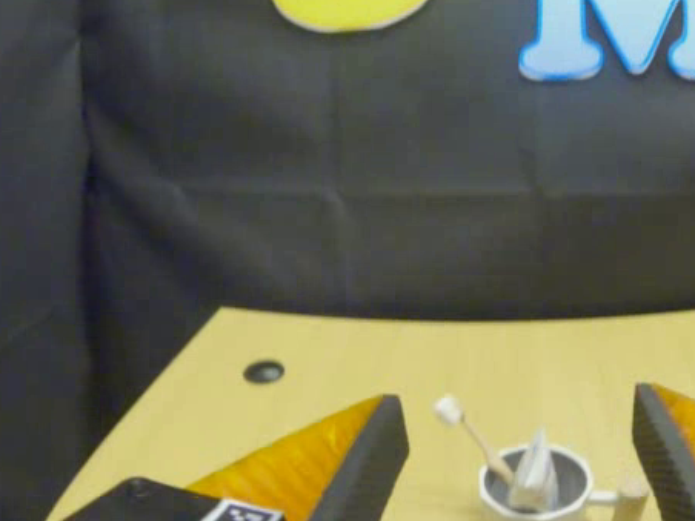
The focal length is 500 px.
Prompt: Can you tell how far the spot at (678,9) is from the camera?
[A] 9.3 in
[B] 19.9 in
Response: B

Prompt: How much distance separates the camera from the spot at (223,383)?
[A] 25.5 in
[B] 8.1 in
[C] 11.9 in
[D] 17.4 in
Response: A

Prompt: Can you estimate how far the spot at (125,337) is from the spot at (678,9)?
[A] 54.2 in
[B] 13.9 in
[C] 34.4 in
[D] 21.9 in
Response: A

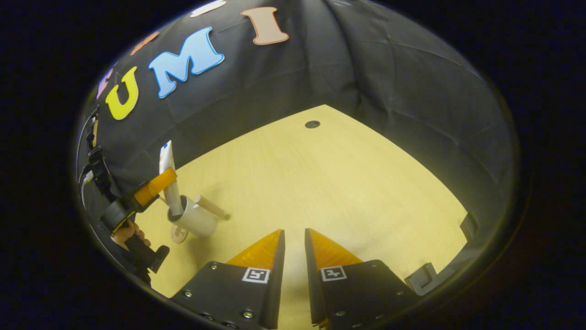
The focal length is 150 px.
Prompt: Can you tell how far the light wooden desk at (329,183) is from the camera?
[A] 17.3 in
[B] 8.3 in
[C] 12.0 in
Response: C

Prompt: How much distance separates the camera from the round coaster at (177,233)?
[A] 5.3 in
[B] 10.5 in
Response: B

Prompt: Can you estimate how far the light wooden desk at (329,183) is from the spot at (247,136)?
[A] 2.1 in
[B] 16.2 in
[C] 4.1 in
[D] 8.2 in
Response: B

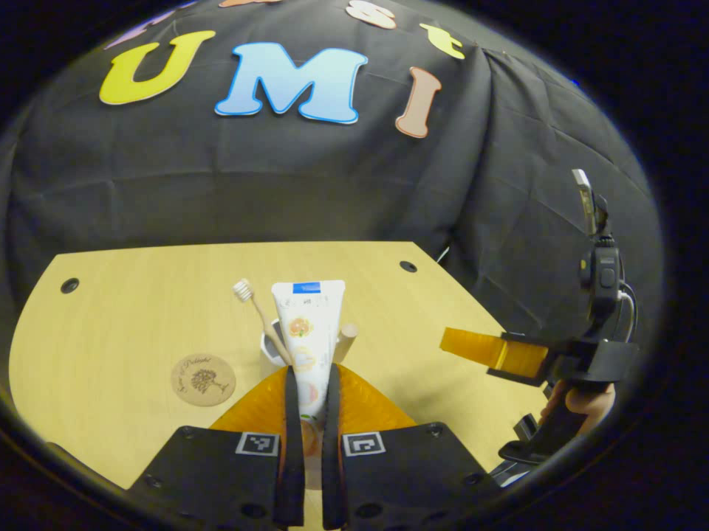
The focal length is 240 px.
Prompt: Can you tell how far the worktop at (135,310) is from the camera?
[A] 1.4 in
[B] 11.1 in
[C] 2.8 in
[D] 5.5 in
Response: B

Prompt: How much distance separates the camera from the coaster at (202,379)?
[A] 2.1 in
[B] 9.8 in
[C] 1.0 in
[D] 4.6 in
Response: B

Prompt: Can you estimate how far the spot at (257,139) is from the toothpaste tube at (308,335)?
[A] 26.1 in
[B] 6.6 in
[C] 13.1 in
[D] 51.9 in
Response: A

